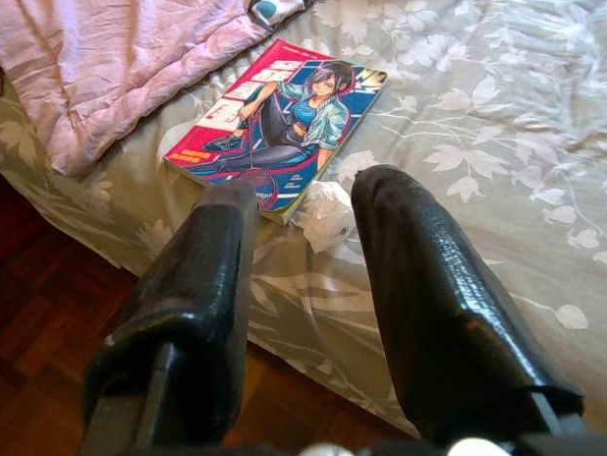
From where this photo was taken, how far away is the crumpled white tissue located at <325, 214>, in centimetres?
32.6 cm

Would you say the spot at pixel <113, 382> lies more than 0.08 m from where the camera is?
No

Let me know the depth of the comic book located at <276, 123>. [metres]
0.406 m

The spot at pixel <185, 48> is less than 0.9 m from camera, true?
Yes

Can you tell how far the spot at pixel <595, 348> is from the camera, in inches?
11.8 in

